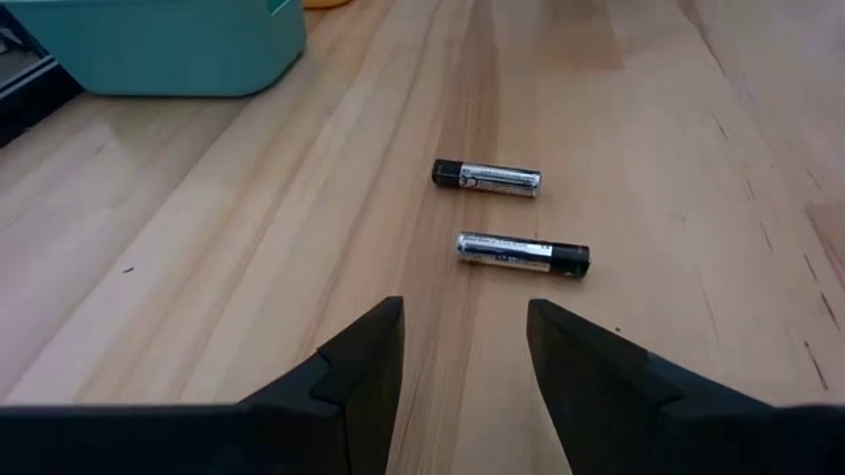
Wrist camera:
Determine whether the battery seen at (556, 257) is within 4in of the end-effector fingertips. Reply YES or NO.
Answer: YES.
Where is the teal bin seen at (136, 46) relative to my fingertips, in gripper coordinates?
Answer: Left 6.6in, then up 3.0in, then forward 6.1in.
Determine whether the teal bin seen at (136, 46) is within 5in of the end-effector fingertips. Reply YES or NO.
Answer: NO.
